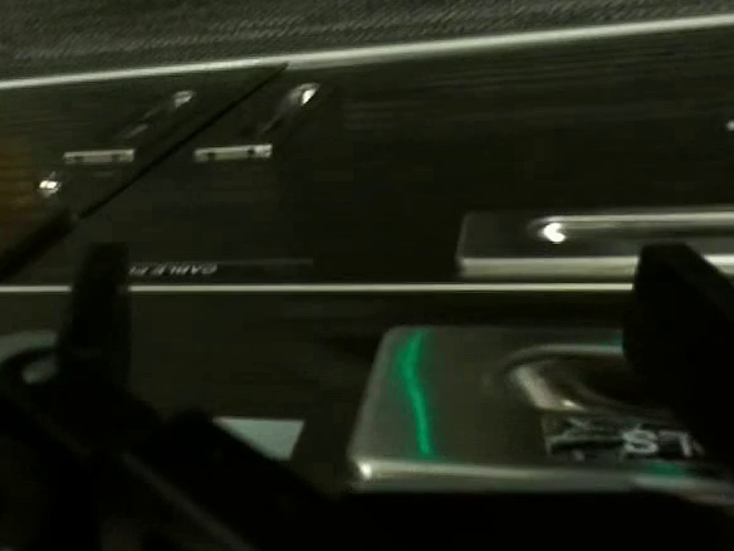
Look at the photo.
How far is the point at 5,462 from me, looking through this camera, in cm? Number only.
10.8
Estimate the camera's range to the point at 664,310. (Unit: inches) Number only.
6.3
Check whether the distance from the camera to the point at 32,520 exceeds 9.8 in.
No
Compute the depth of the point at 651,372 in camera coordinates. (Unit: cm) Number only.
16.5
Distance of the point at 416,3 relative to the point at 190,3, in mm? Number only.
282
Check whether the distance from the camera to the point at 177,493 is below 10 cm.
Yes
